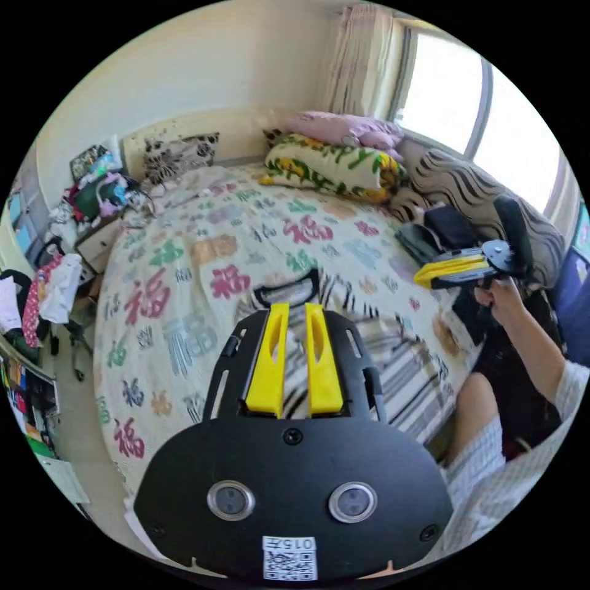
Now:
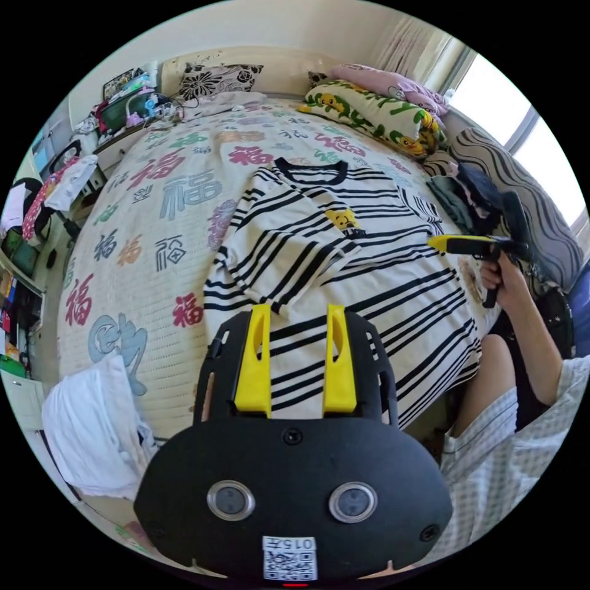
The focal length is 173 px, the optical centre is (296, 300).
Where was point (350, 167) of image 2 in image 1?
[321, 268]
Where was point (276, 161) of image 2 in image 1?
[254, 290]
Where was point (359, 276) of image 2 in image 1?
hidden
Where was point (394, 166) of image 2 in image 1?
[362, 234]
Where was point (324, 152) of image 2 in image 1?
[295, 254]
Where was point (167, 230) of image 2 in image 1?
[186, 388]
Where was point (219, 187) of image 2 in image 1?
[213, 335]
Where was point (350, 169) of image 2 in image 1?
[321, 272]
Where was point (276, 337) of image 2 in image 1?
hidden
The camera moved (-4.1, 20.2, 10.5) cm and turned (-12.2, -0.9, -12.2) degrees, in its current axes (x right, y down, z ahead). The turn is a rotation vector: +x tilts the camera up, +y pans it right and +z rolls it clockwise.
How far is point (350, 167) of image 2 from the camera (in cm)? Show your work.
Same point in image 1: (321, 268)
Lens distortion: too large to triangulate
Estimated depth ~ 41.5 cm
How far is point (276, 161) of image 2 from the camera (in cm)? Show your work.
Same point in image 1: (254, 290)
Lens distortion: too large to triangulate
Estimated depth ~ 34.4 cm
